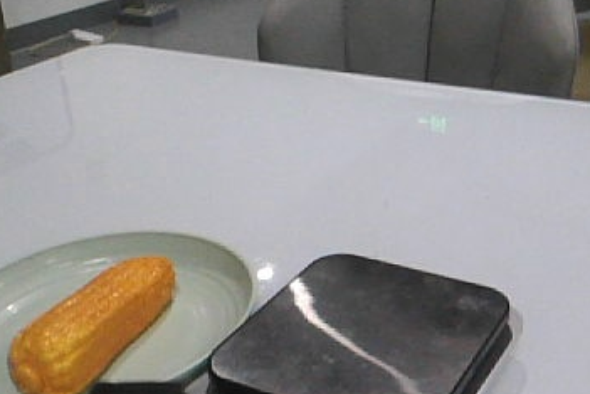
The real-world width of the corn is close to 0.044 m.
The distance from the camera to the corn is 0.463 m.
